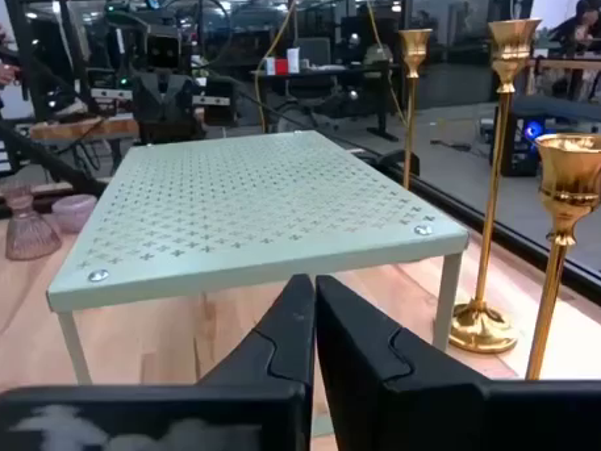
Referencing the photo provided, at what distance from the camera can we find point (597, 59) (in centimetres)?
296.7

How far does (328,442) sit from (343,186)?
174 mm

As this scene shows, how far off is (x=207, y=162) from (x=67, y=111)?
1.655m

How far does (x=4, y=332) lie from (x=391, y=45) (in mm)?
5231

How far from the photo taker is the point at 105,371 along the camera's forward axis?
13.25 inches

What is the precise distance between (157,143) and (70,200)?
18.4 centimetres

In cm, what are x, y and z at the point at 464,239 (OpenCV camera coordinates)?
(9.0, 0.8, 23.9)

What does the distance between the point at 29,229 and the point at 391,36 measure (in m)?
5.085

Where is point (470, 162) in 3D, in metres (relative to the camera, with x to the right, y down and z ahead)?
(1.470, -0.549, 3.788)

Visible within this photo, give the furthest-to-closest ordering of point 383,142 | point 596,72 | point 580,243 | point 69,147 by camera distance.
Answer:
point 383,142
point 596,72
point 580,243
point 69,147

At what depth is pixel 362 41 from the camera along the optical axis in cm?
483.2

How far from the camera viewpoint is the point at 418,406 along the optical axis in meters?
0.049

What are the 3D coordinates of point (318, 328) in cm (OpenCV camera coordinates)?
(0.4, 2.2, 9.2)

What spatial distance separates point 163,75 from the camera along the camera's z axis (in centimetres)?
52.1

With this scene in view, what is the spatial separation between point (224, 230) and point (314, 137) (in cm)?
26.2

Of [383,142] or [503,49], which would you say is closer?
[503,49]

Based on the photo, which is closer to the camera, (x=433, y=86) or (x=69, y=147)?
(x=69, y=147)

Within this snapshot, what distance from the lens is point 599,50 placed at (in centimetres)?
320.2

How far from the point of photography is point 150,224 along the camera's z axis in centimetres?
26.3

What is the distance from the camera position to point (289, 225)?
25.5cm

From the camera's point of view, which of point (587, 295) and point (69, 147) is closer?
point (587, 295)

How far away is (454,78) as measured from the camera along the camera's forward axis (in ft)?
17.411

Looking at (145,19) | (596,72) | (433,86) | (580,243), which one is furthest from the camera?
(433,86)
